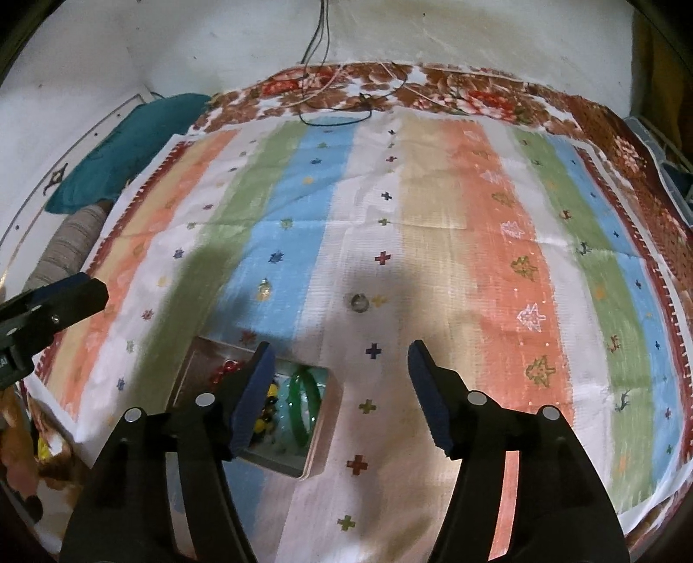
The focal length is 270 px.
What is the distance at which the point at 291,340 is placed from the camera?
280 millimetres

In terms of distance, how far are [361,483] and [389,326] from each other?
16.0 centimetres

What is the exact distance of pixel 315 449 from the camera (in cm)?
16.1

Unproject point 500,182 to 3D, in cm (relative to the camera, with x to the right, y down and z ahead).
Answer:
(27.1, -17.7, 38.7)

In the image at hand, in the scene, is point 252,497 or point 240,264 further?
point 240,264

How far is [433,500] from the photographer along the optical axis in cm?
16.5

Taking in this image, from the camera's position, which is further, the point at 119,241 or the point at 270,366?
the point at 119,241

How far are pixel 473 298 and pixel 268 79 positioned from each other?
992 mm

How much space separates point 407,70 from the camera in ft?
2.026

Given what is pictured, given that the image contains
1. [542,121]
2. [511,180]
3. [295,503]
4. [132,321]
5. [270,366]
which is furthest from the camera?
[542,121]

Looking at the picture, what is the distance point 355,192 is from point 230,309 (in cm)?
24.8

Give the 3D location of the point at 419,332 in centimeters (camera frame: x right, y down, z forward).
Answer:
(7.5, 5.1, 26.5)

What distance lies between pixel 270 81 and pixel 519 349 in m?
1.053

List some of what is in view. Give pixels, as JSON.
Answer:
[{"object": "green bangle", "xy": [303, 407]}, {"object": "little ring", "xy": [358, 302]}]

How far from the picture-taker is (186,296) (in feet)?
1.074

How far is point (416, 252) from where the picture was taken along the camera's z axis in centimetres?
31.9

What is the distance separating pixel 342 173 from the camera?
1.430 ft

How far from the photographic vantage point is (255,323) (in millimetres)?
297
